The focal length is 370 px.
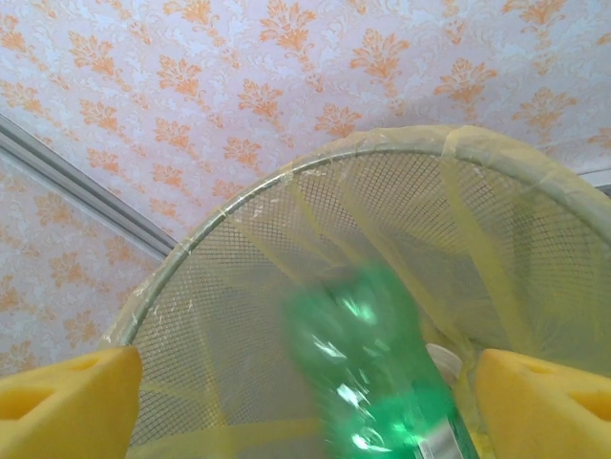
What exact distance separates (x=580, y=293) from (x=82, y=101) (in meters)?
0.542

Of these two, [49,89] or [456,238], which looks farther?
[49,89]

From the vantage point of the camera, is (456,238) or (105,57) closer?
(456,238)

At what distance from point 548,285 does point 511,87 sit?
0.270m

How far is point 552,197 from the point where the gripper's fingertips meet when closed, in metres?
0.121

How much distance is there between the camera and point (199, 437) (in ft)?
0.779

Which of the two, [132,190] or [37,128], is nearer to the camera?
[37,128]

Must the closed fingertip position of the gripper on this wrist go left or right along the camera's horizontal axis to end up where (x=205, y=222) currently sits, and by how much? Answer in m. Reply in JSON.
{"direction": "left", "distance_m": 0.069}

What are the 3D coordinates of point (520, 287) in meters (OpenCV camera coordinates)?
(0.125, 0.036, 0.219)

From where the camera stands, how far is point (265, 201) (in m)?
0.244

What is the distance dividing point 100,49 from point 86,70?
4.2 cm

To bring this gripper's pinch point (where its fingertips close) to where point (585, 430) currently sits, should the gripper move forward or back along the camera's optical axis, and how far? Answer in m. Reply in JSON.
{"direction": "back", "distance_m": 0.034}

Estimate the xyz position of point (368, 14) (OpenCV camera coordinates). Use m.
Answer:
(0.054, -0.193, 0.339)

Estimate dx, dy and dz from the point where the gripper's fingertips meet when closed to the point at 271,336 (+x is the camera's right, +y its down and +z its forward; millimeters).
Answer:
(-30, 52, 203)

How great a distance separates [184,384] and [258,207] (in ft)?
0.408

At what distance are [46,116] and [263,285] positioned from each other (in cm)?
43.3

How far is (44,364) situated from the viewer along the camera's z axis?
0.523 m

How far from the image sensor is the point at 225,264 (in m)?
0.257

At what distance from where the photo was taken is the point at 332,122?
447 mm

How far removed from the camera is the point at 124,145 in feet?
1.730

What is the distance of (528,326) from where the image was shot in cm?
23.5

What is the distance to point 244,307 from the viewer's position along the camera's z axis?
0.274 metres

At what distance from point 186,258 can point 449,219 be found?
0.166 metres

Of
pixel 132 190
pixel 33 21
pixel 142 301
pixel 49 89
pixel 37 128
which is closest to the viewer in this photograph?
pixel 142 301

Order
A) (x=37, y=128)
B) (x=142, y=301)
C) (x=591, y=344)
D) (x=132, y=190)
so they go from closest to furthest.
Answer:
(x=591, y=344) < (x=142, y=301) < (x=37, y=128) < (x=132, y=190)

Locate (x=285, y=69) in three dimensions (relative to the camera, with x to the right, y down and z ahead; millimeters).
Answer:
(-25, -166, 395)

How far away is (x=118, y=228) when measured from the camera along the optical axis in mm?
654
